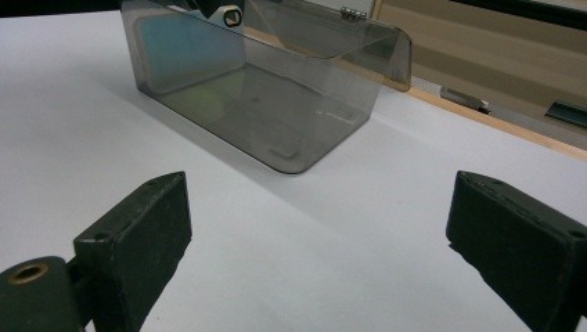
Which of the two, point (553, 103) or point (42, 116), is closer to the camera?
point (42, 116)

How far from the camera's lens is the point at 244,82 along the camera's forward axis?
0.224 metres

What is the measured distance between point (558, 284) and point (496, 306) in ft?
0.480

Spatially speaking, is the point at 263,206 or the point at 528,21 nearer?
the point at 263,206

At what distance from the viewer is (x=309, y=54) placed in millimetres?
375

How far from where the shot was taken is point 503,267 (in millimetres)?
77

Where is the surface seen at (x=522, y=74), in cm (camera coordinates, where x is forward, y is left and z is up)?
(114.0, -87.7, 35.0)

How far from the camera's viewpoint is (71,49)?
38.9 cm

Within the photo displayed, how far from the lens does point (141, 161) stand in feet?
0.786

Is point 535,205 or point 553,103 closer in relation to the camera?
point 535,205

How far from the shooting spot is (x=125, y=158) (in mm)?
239

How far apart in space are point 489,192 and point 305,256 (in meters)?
0.128

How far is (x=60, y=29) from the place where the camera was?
0.438 m

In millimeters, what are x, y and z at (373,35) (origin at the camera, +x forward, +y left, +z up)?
(315, -84, 137)

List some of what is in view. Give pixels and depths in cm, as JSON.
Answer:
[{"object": "box", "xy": [277, 104], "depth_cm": 21.7}]

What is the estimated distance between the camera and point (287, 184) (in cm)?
24.0

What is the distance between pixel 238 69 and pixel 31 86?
242 mm

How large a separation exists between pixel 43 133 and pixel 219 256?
0.642ft
